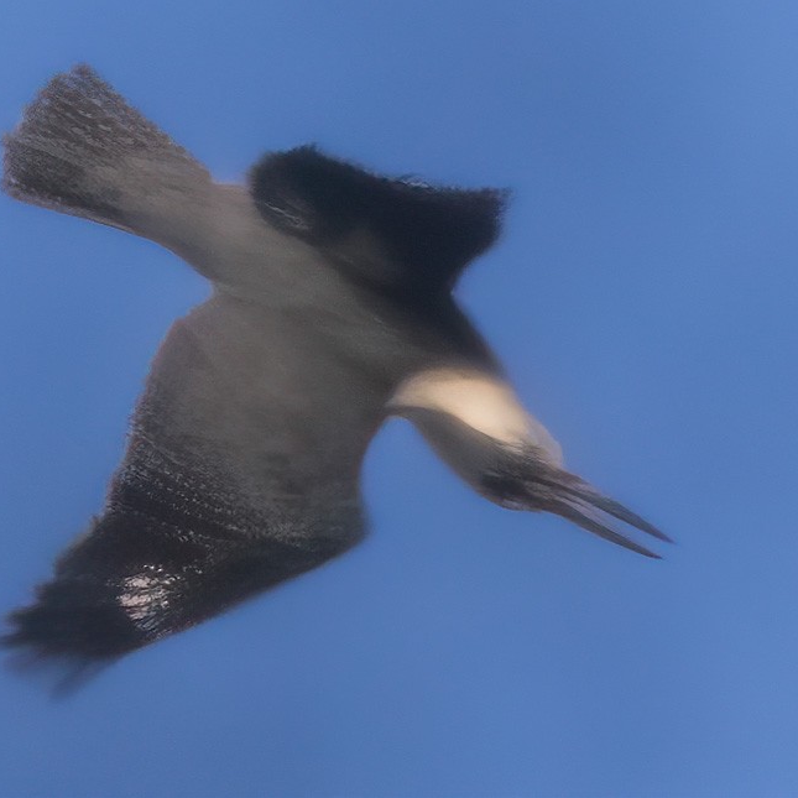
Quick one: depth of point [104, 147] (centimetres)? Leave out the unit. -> 37.3
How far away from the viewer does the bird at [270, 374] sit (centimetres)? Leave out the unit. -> 38.0
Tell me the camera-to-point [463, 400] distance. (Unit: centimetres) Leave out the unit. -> 37.5
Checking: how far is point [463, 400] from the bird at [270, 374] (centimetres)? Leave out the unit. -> 8.1
